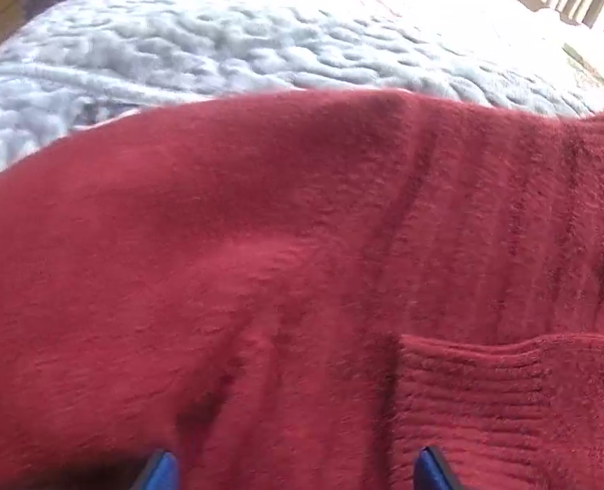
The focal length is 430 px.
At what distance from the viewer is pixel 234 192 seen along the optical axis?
181 mm

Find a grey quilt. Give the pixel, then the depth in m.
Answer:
(170, 46), 0.241 m

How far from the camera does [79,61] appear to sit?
231mm

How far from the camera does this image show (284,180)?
0.614ft

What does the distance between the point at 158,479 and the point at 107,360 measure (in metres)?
0.058

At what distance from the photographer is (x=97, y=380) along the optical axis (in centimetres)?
12.9

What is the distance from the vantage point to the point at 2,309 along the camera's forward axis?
135mm

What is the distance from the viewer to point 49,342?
0.133m

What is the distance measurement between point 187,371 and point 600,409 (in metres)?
0.169

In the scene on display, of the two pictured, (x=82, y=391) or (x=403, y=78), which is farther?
(x=403, y=78)

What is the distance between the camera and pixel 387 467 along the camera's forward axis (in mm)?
132

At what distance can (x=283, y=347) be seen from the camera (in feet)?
0.493

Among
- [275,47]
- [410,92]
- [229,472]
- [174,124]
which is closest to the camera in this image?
[229,472]

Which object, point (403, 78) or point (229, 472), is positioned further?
point (403, 78)

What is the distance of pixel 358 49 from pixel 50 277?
21.6 centimetres

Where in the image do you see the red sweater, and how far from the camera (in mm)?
(310,298), 161 mm

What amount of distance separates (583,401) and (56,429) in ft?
0.673

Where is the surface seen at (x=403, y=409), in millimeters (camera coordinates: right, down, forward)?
(37, 58, 142)

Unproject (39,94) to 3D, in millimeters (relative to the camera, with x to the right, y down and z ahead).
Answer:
(-158, -103, 220)
